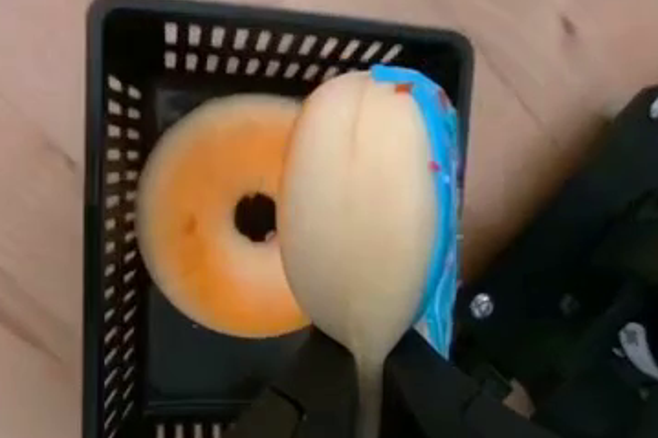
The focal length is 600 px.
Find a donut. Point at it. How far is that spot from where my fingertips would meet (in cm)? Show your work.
Where the fingertips would meet: at (365, 339), depth ≈ 10.9 cm
Donut: at (209, 184), depth ≈ 19.3 cm
Ahead = object depth - fingertip depth = 19.3 - 10.9 = 8.4 cm
Right of the fingertips ≈ -4.2 cm
Down from the fingertips ≈ -3.6 cm
Straight-line distance = √(ahead² + right² + down²) = √(8.4² + (-4.2)² + (-3.6)²) = 10.1 cm
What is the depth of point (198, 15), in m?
0.165
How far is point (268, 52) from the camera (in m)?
0.185
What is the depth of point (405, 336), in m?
0.091
